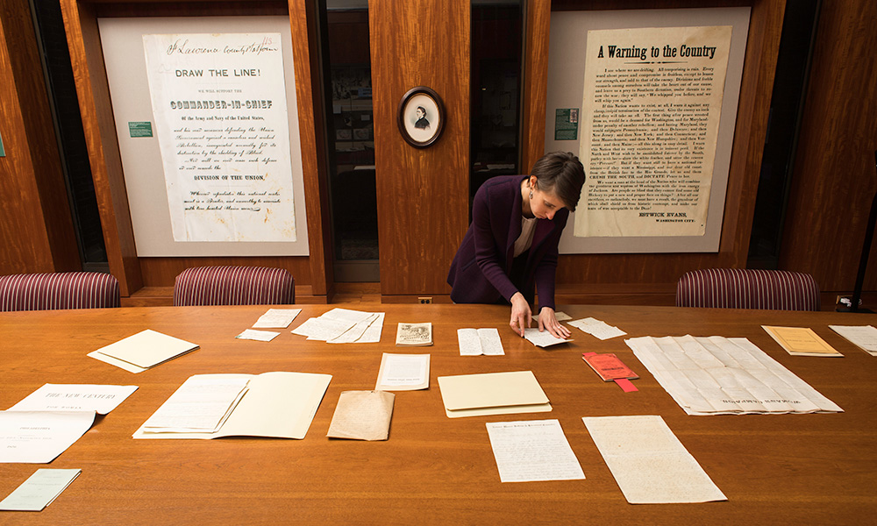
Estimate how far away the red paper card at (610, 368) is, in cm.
142.4
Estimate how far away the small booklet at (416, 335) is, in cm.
165.3
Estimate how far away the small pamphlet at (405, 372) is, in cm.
140.2
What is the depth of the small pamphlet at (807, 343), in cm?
159.4
